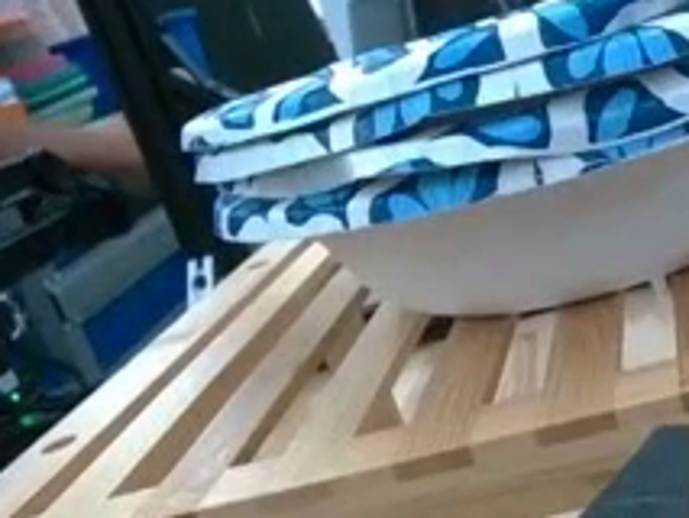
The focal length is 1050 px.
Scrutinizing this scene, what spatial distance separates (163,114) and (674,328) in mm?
591

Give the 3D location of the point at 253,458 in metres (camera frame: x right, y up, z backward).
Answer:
(-0.019, -0.046, -0.253)

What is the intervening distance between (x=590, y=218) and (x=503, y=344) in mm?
38

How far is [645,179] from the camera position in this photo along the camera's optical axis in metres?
0.218

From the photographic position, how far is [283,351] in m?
0.315

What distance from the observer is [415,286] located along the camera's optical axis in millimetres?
259

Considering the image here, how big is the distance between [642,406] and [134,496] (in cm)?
12.1

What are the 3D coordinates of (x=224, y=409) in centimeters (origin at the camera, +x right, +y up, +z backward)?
(-2.8, -3.8, -28.3)

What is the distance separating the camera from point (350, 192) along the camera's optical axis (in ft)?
0.780

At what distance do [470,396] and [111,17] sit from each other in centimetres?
57.1

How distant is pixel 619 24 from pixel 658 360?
66 mm

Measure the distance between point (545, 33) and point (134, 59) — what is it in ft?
1.890

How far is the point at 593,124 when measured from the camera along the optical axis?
20.3cm

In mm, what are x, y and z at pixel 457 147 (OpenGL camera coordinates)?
(23, 22, -213)

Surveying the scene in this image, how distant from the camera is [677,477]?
87mm

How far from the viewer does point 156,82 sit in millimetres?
755

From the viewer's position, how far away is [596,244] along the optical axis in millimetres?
229

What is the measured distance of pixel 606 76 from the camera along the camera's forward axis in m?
0.200
